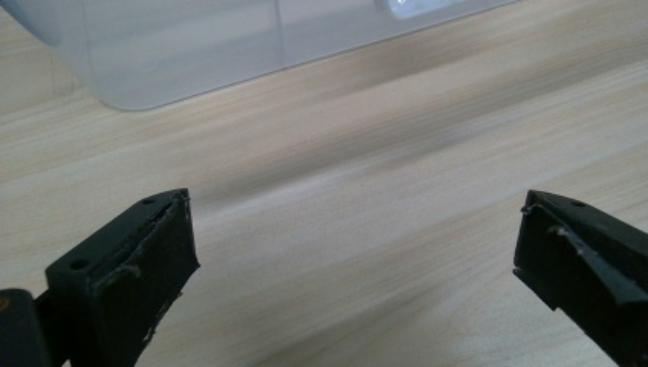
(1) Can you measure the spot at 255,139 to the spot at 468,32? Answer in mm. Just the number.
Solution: 128
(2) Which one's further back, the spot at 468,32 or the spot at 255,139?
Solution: spot at 468,32
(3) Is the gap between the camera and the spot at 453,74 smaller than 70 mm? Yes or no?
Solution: no
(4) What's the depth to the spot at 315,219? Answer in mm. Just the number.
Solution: 136
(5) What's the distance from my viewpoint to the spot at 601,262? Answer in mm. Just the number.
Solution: 63
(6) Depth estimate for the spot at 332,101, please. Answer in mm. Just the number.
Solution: 159
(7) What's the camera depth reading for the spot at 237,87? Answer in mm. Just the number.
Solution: 162
